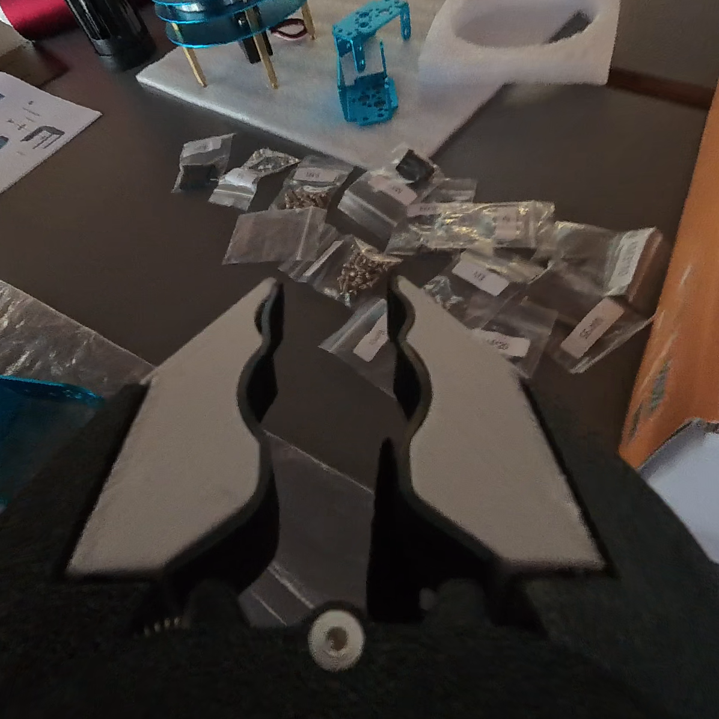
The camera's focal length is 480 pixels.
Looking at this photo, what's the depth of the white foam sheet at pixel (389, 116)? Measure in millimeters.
Its depth is about 317 millimeters.
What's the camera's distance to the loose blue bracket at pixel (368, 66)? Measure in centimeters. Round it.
Approximately 36 centimeters.
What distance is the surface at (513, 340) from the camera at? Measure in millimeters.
The camera is 219 millimeters from the surface at (513, 340).
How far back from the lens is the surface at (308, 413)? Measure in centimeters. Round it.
The depth is 22 centimeters.
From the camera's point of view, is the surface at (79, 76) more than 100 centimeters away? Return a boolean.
False
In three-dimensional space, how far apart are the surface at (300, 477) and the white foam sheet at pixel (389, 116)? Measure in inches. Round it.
I get 10 inches.
